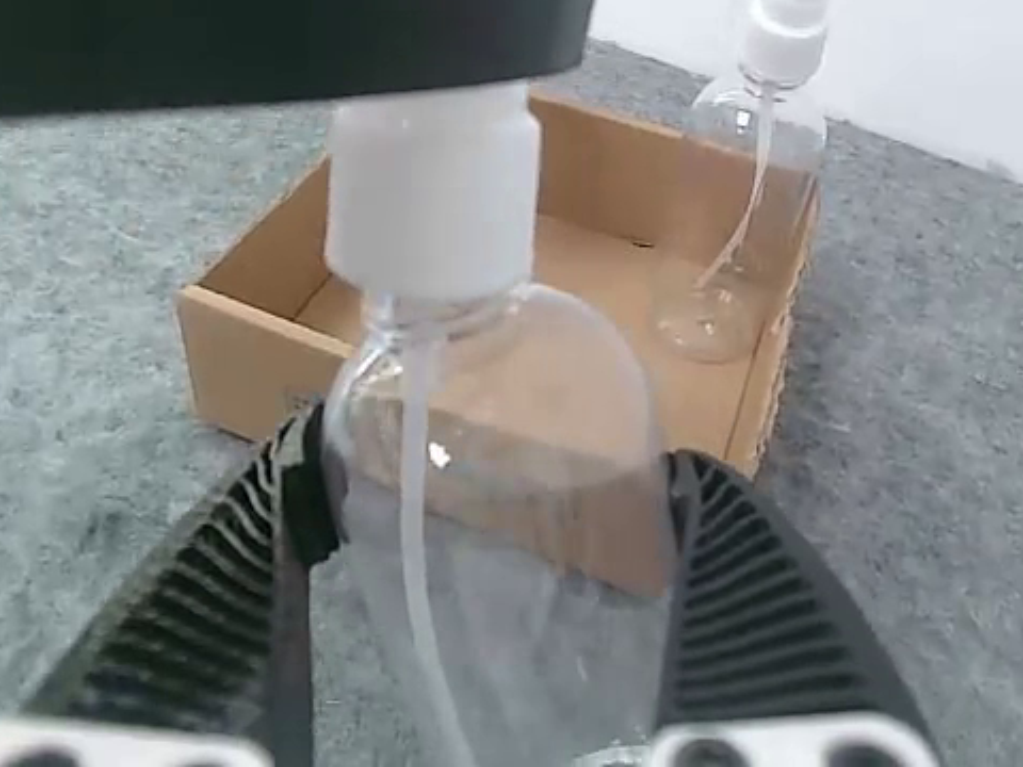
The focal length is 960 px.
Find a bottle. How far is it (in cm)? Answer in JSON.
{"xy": [753, 126], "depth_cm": 28.7}
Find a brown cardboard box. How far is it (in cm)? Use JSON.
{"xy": [269, 324], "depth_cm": 25.1}
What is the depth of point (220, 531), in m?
0.099
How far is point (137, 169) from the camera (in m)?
0.388
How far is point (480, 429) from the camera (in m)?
0.108
